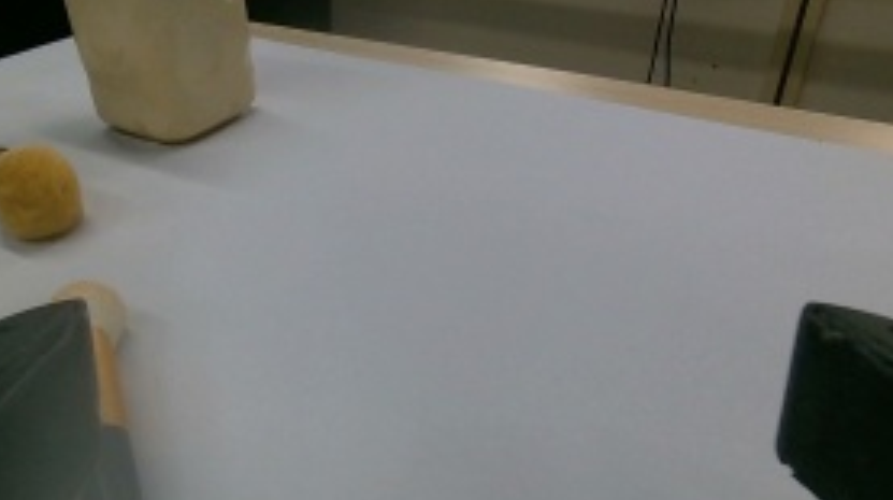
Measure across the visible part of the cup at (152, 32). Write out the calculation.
Actual span ≈ 9.7 cm
Endpoints: (78, 46), (247, 16)
Span in pixels = √((247 - 78)² + (46 - 16)²) = 172 px
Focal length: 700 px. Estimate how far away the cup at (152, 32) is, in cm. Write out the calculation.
Distance = focal length × actual span / span in pixels = 700 × 9.7 / 172 = 39.5 cm
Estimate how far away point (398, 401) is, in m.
0.229
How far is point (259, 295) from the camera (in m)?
0.284
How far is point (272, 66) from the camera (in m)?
0.528
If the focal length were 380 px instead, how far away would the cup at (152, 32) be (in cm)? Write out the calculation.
Distance = focal length × actual span / span in pixels = 380 × 9.7 / 172 = 21.4 cm
